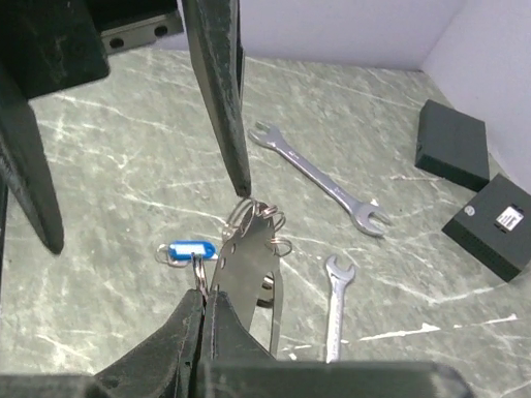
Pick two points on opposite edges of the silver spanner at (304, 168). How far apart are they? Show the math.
Actual size ~ 19.2 cm
Opposite edges: (255, 130), (369, 218)
Size in pixels = sqrt((369 - 255)**2 + (218 - 130)**2) = 144 px
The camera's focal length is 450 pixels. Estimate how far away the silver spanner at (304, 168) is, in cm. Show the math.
Depth = focal length * actual size / size in pixels = 450 * 19.2 / 144 = 60.0 cm
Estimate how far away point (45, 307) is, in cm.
39.5
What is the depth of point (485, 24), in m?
0.730
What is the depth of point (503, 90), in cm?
70.1
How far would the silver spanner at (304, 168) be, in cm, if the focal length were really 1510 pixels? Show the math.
Depth = focal length * actual size / size in pixels = 1510 * 19.2 / 144 = 201.3 cm
